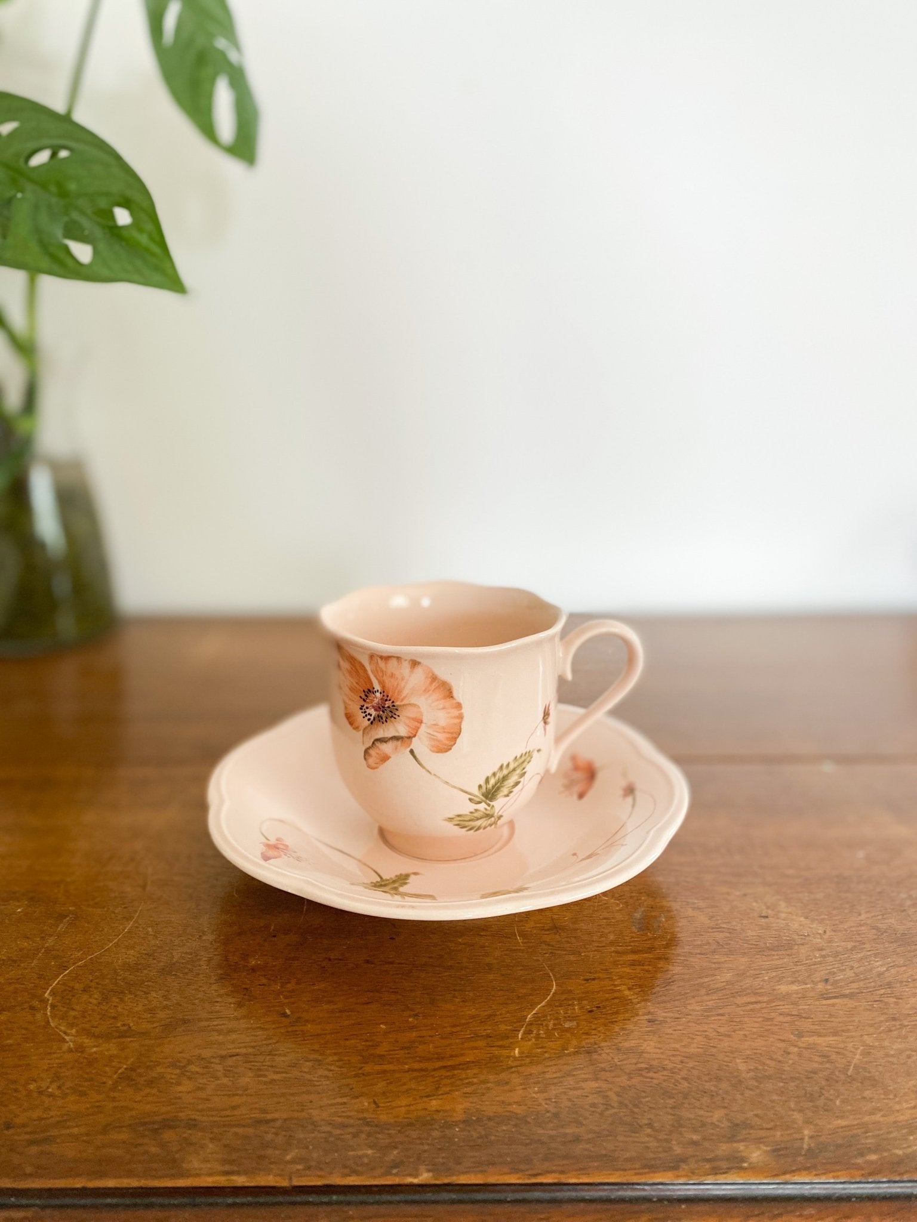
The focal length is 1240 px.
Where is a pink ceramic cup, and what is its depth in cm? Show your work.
Position in the image: (452, 706)
Endpoints: (377, 821), (531, 594)
Size in pixels = √((531 − 377)² + (821 − 594)²) = 274 px
True size ≈ 8.6 cm
Depth = focal length × true size ÷ size in pixels = 1240 × 8.6 ÷ 274 = 38.9 cm
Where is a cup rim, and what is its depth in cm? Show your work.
Position in the image: (438, 650)
Endpoints: (318, 616), (565, 621)
Size in pixels = √((565 − 318)² + (621 − 616)²) = 247 px
True size ≈ 7.8 cm
Depth = focal length × true size ÷ size in pixels = 1240 × 7.8 ÷ 247 = 39.2 cm
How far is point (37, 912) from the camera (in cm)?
39.2
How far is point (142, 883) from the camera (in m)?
0.41
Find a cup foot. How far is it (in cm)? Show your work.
Position in the image: (449, 844)
Endpoints: (384, 844), (511, 838)
Size in pixels = √((511 − 384)² + (844 − 838)²) = 127 px
True size ≈ 4.1 cm
Depth = focal length × true size ÷ size in pixels = 1240 × 4.1 ÷ 127 = 40.0 cm
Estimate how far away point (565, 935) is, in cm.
37.6
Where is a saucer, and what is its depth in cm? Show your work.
Position in the image: (374, 878)
Endpoints: (209, 826), (679, 823)
Size in pixels = √((679 − 209)² + (826 − 823)²) = 470 px
True size ≈ 15.5 cm
Depth = focal length × true size ÷ size in pixels = 1240 × 15.5 ÷ 470 = 40.9 cm
